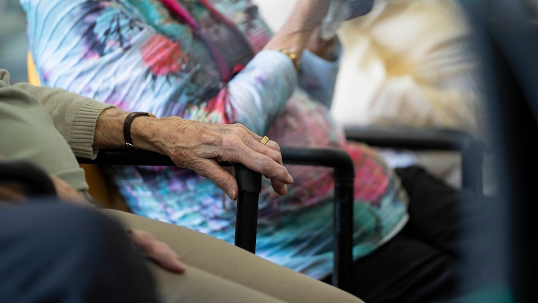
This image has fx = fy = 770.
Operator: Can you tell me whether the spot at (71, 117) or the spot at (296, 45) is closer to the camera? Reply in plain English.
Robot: The spot at (71, 117) is nearer.
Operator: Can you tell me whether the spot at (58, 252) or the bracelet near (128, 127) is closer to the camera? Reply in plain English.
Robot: The spot at (58, 252) is nearer.
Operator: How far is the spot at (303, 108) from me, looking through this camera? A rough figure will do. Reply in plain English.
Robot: Estimated at 56 inches.
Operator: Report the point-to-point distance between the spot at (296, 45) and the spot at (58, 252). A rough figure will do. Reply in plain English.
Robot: That's roughly 32 inches.
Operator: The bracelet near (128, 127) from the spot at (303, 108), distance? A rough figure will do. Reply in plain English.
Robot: Close to 18 inches.
